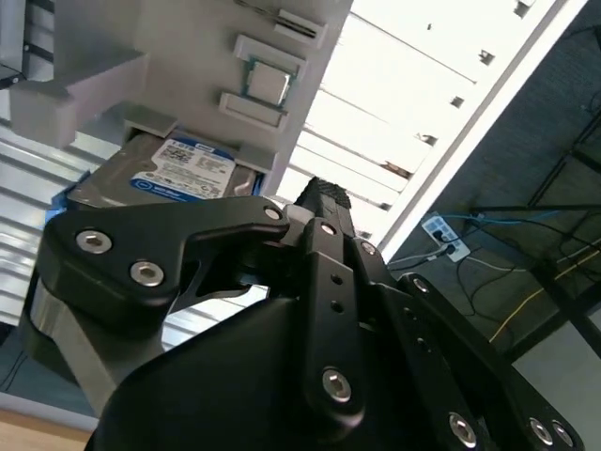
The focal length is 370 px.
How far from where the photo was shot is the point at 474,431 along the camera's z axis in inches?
2.71

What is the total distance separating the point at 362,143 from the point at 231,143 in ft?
0.41

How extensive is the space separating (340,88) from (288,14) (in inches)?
3.11

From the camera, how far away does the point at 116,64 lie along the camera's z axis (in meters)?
0.27

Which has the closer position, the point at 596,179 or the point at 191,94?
the point at 191,94

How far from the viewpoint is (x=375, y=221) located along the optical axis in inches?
15.69

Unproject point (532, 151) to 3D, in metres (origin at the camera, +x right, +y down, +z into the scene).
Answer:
(0.771, -0.234, 1.216)

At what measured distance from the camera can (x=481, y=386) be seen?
0.317 ft

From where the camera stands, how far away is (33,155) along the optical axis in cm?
36.6

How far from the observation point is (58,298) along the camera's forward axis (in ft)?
0.24

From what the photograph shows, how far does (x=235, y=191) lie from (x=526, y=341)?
6.085 ft

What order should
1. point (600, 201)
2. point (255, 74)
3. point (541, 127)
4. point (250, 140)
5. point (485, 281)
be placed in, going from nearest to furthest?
point (255, 74), point (250, 140), point (541, 127), point (600, 201), point (485, 281)

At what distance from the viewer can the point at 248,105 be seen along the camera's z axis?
320 mm

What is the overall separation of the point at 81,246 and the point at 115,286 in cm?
1.2

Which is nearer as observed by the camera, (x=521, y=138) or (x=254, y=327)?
(x=254, y=327)

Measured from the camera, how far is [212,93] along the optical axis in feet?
1.06

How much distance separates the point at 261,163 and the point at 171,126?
0.278ft

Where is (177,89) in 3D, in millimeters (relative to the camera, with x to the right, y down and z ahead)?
(-106, -115, 321)

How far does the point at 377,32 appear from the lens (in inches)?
11.90

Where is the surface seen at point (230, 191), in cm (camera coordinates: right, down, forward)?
(-5.2, -2.4, 28.2)

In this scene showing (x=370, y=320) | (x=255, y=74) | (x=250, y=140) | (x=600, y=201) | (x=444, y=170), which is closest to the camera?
(x=370, y=320)

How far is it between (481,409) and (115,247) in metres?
0.10

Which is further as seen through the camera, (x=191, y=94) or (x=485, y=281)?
(x=485, y=281)
